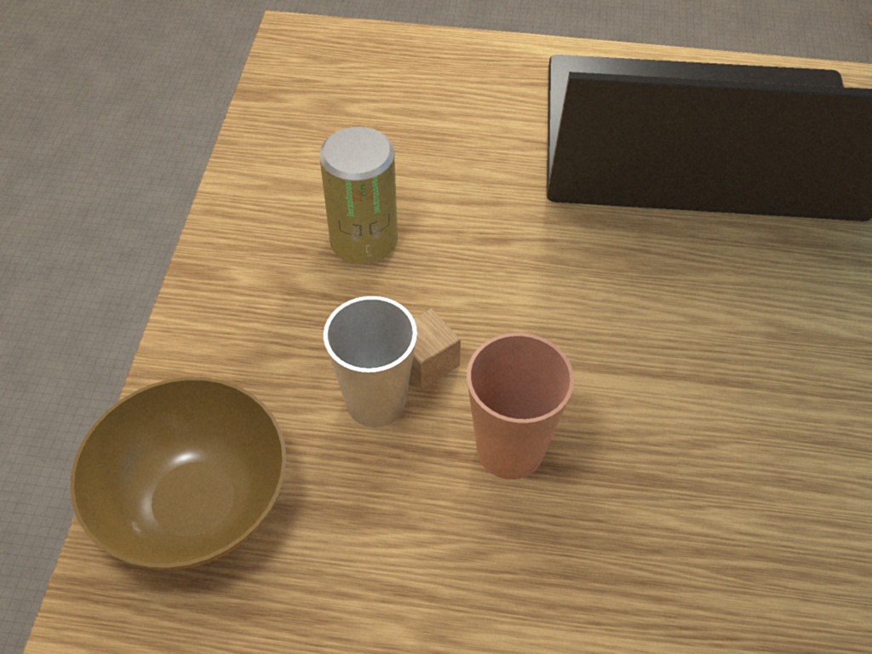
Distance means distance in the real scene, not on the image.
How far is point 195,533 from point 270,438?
0.094 m

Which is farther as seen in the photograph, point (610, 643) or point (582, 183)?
point (582, 183)

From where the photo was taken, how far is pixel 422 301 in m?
0.919

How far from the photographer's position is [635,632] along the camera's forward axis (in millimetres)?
738

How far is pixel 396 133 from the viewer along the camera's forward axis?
105.2cm

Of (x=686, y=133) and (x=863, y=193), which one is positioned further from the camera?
(x=863, y=193)

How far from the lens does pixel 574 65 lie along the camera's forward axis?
110.0cm

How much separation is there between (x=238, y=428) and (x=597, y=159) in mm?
405

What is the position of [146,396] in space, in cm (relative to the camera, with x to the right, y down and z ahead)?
(-23.3, 5.6, 79.6)

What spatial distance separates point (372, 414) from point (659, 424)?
246 millimetres

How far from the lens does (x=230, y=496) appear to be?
2.615 ft

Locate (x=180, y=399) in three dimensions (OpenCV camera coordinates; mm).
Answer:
(-209, 60, 808)

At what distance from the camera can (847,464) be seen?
0.822 metres

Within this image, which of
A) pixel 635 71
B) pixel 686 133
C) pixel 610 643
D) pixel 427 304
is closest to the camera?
pixel 610 643

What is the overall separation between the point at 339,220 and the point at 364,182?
0.059 meters

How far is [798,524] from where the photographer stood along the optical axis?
790 millimetres

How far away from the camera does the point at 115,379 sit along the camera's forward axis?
1.627 meters
